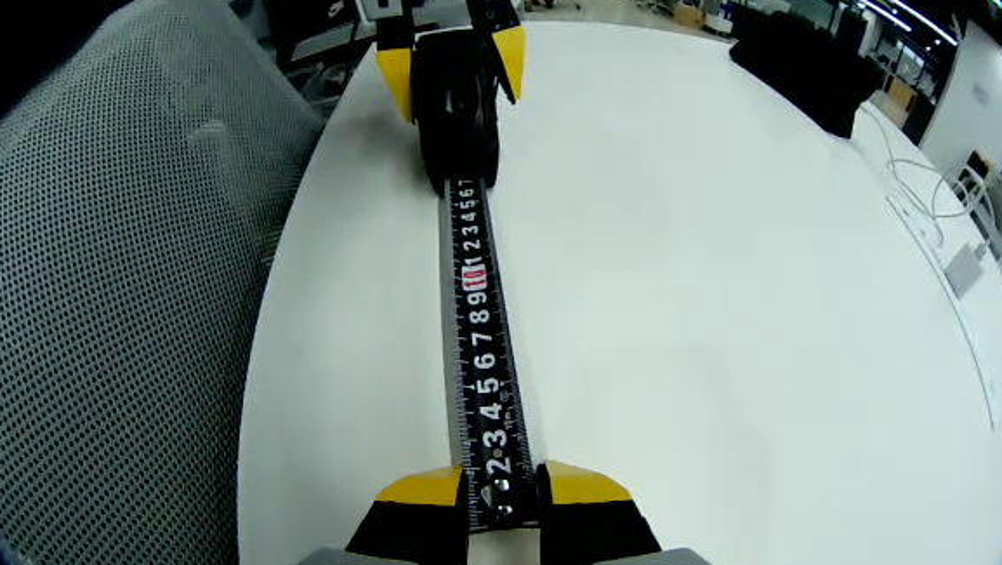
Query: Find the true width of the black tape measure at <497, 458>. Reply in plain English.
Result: Edge to edge, the black tape measure at <497, 458> spans 0.021 m.
